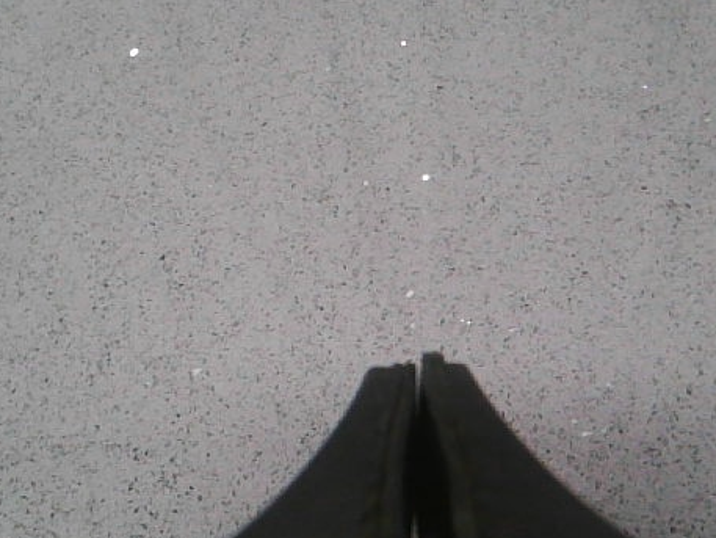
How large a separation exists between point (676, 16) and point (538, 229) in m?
0.173

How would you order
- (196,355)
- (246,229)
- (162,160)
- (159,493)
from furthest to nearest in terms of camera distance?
(162,160) → (246,229) → (196,355) → (159,493)

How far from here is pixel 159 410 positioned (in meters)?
0.412

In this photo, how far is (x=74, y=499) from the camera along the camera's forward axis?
40.1cm

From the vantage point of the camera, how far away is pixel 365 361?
0.400 metres

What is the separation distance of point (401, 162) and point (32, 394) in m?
0.239

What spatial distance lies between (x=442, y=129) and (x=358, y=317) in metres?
0.129

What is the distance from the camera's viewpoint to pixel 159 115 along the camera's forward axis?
1.669ft

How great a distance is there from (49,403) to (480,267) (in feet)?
0.789

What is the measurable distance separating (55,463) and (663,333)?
314mm

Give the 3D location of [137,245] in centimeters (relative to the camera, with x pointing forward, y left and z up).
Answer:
(46.4, 12.9, 1.4)

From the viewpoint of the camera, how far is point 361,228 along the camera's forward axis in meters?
0.437

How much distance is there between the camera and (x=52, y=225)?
484 millimetres

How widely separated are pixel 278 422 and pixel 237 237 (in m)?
0.115

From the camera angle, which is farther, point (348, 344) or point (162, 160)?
point (162, 160)

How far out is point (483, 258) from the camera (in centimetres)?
41.2

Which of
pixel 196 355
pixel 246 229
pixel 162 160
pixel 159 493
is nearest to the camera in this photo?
pixel 159 493

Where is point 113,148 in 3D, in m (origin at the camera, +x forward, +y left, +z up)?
(0.504, 0.155, 0.077)

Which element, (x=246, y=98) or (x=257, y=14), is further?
(x=257, y=14)

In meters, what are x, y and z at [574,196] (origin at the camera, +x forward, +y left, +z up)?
(0.418, -0.120, 0.040)

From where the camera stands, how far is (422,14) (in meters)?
0.504

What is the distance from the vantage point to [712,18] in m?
0.453
